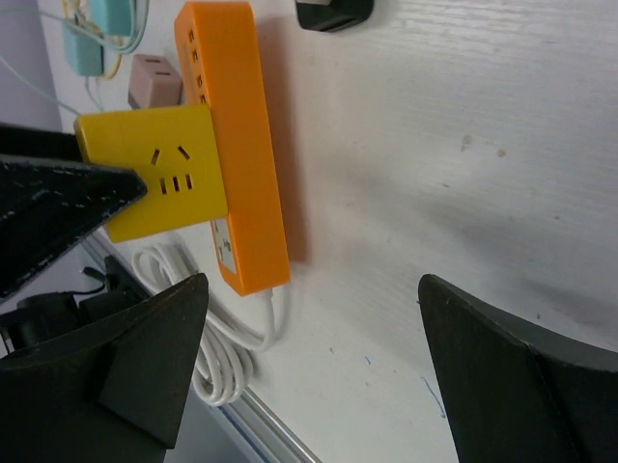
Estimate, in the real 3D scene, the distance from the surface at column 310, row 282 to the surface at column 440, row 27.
161 mm
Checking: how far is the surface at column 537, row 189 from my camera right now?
141 mm
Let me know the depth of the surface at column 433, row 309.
133 mm
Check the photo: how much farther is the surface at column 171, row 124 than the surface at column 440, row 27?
29 mm
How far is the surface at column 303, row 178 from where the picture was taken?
231 mm
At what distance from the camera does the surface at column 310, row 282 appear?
252 mm
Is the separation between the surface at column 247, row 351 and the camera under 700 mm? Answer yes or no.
Yes
